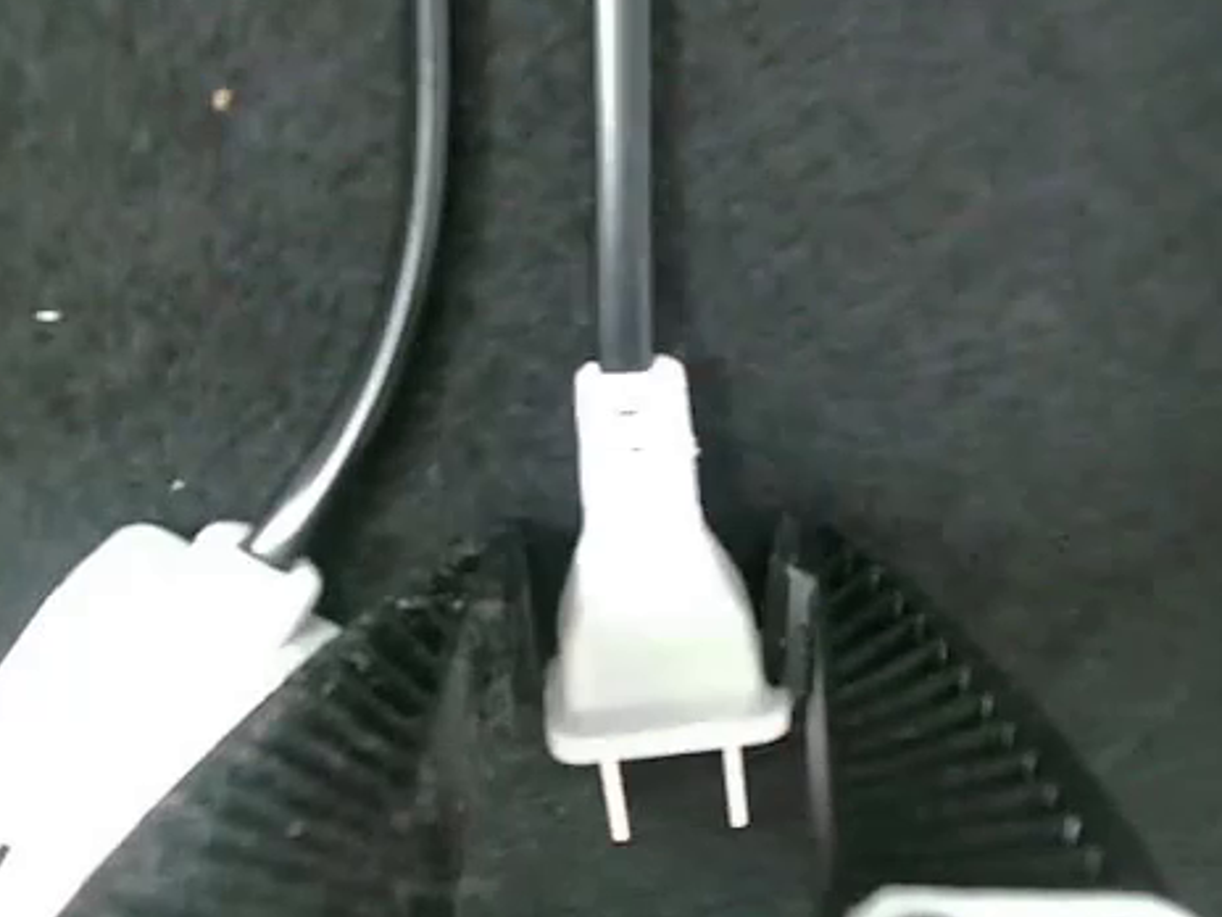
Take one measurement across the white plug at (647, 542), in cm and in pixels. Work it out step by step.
Physical size ≈ 3.7 cm
Opposite edges: (628, 373), (672, 755)
Size in the image = √((672 − 628)² + (755 − 373)²) = 385 px
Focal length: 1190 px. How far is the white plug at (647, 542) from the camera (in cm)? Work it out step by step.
Depth = focal length × physical size ÷ size in the image = 1190 × 3.7 ÷ 385 = 11.4 cm
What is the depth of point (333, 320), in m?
0.108
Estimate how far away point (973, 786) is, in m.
0.092
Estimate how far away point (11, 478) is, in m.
0.115
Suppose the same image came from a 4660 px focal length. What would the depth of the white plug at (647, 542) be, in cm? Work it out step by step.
Depth = focal length × physical size ÷ size in the image = 4660 × 3.7 ÷ 385 = 44.8 cm
